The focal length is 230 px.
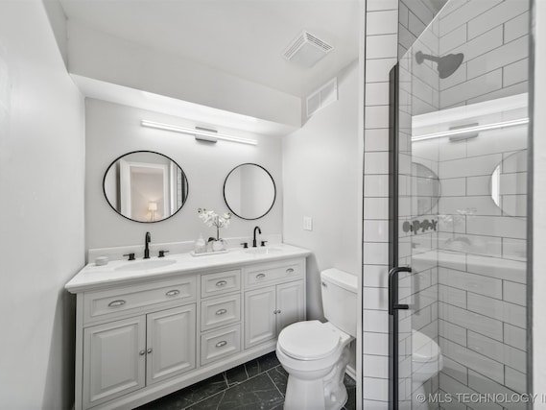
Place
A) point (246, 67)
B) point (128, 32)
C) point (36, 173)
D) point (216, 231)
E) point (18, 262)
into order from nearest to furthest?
point (18, 262), point (36, 173), point (128, 32), point (246, 67), point (216, 231)

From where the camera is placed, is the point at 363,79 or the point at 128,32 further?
the point at 128,32

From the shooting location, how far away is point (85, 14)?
143cm

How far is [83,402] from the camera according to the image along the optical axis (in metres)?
1.35

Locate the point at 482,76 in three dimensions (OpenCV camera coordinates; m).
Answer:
(0.57, -0.35, 0.60)

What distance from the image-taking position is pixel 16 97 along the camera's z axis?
821mm

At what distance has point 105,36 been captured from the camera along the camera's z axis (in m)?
1.55

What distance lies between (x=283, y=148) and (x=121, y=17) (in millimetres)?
1639

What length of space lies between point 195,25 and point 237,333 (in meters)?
2.15

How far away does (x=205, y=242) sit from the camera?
219 centimetres

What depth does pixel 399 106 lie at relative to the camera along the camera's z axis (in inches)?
38.6

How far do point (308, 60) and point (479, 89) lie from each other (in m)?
1.38

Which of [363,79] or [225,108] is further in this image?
[225,108]

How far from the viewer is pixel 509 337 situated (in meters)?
0.50

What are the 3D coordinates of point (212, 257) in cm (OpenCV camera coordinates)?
(-50, 44, 194)

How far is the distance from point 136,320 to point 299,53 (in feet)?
6.85

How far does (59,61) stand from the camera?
130 centimetres

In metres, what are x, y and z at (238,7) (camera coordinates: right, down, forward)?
(-0.19, -1.14, 1.33)

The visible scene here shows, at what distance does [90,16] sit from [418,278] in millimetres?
2267

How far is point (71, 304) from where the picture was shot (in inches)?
58.3

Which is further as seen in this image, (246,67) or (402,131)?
(246,67)

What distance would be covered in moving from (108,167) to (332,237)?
1862 mm

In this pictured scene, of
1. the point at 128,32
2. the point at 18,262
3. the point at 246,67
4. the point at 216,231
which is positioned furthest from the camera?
the point at 216,231
